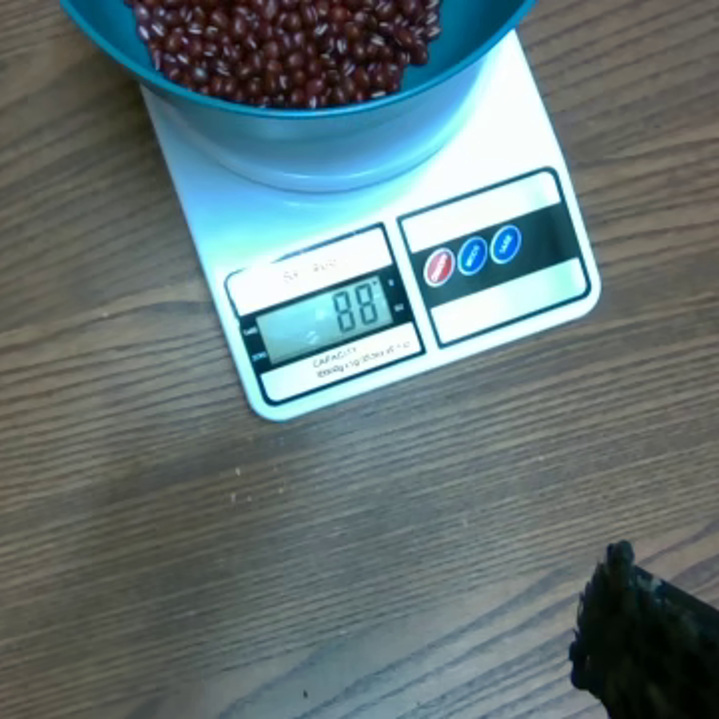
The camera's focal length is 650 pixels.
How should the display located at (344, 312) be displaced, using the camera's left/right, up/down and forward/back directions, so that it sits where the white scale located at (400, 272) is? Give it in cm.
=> Right 2.2 centimetres, up 1.6 centimetres, back 0.1 centimetres
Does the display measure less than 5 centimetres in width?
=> Yep
